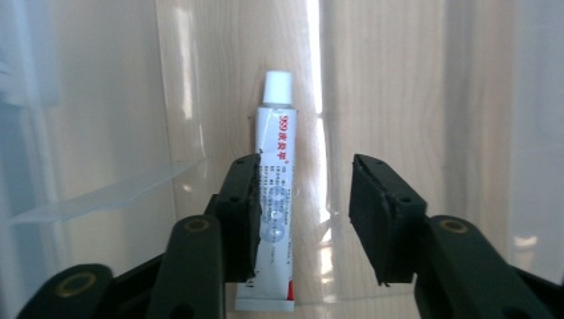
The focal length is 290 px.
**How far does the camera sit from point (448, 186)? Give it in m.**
Its depth is about 0.180 m.

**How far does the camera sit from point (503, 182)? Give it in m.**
Its depth is about 0.183 m.

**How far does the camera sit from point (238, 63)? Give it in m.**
Its depth is about 0.164 m.

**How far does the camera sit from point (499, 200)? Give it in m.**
Its depth is about 0.184 m.

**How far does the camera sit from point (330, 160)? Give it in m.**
Its depth is about 0.173 m.

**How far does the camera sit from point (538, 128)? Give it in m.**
Its depth is about 0.182 m.

